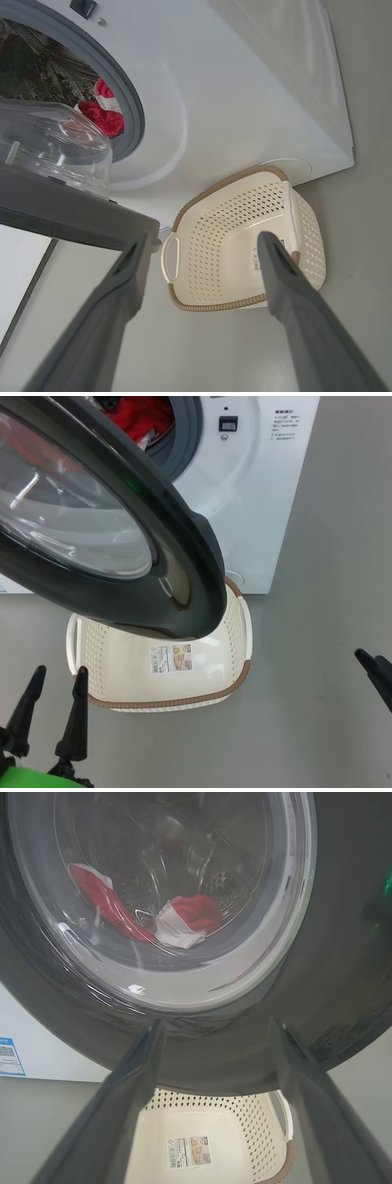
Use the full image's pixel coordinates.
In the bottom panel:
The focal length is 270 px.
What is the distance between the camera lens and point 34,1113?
0.511 m

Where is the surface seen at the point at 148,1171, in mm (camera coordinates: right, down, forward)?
(-81, 309, 453)

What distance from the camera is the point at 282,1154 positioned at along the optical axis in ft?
1.284

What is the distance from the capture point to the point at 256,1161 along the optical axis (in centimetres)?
46.2

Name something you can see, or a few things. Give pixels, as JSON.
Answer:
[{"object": "clothes", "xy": [190, 919]}, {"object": "door", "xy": [385, 955]}]

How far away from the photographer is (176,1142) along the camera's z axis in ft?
1.619

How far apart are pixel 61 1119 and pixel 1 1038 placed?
0.603 feet

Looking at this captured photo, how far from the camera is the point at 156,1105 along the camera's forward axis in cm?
53.4

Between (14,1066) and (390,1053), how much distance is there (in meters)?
0.988

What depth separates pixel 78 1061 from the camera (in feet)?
1.695

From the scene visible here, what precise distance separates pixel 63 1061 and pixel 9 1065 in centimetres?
10.6

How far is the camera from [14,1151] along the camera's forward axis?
45.7 cm

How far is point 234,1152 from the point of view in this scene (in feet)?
1.610

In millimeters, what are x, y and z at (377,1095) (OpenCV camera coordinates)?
(470, 281, 650)
